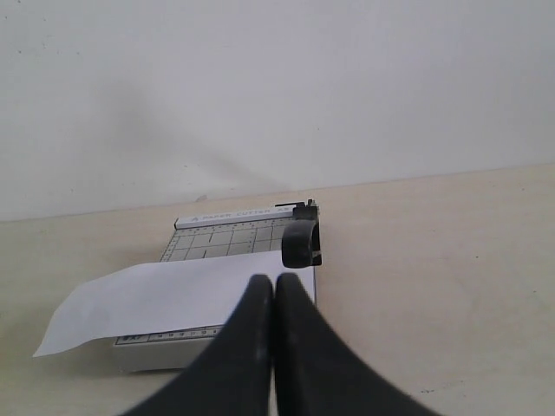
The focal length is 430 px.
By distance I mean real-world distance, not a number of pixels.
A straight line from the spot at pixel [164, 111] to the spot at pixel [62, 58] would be 165 millimeters long.
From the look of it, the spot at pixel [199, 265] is 470 millimeters from the camera.
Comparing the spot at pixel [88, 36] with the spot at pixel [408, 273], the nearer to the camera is the spot at pixel [408, 273].
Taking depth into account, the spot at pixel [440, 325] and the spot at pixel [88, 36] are 591 millimeters apart.
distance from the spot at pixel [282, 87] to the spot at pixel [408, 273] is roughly 320 millimeters
